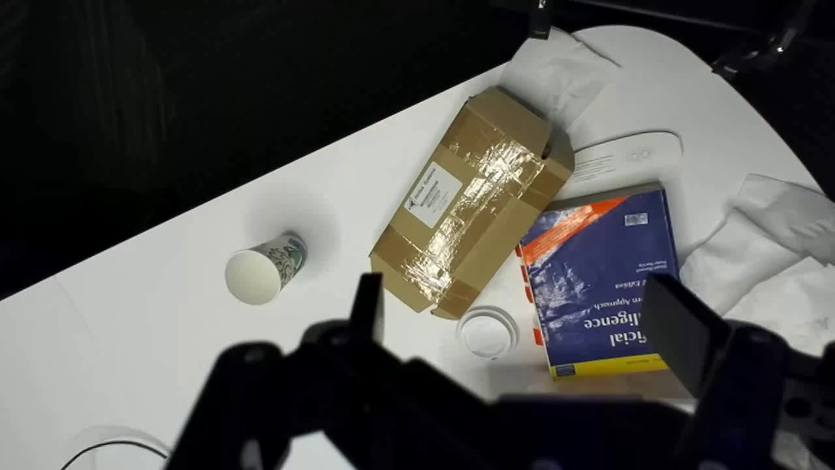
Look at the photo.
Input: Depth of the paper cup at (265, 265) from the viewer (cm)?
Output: 66.0cm
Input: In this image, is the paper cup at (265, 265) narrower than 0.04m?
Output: No
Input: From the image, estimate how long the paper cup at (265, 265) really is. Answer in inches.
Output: 4.8in
